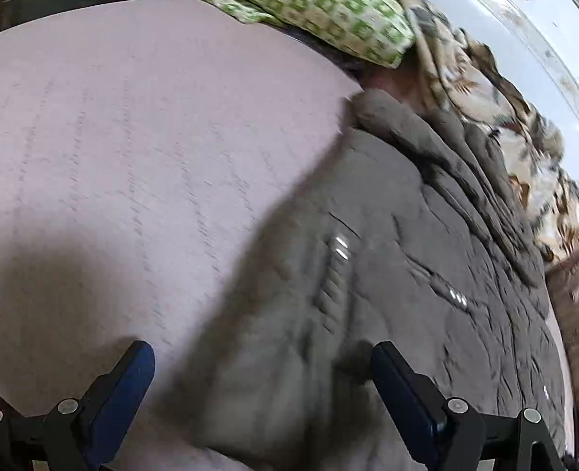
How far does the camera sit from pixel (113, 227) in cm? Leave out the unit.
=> 12.6
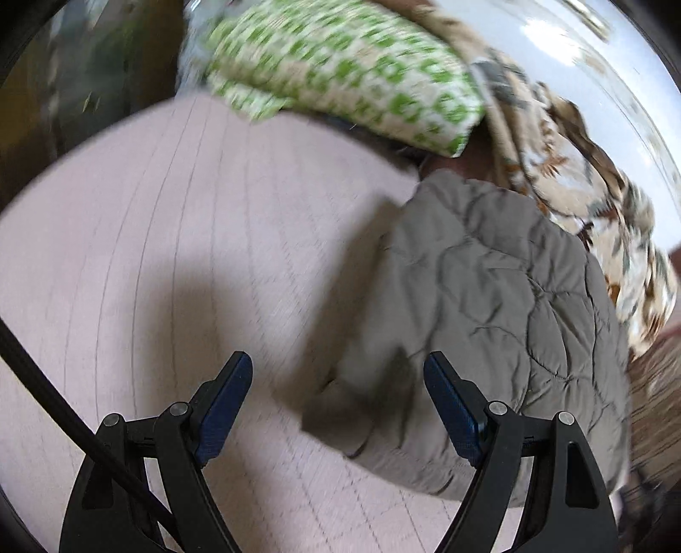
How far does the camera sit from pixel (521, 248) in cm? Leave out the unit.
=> 21.0
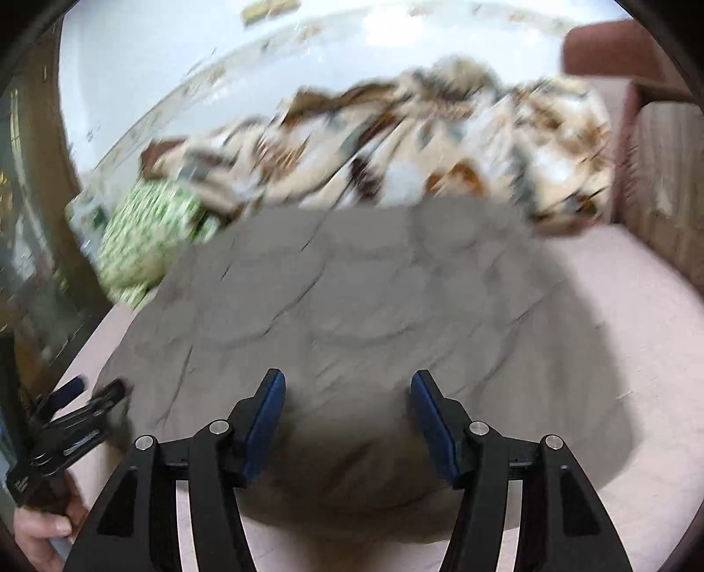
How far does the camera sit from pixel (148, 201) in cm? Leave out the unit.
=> 44.7
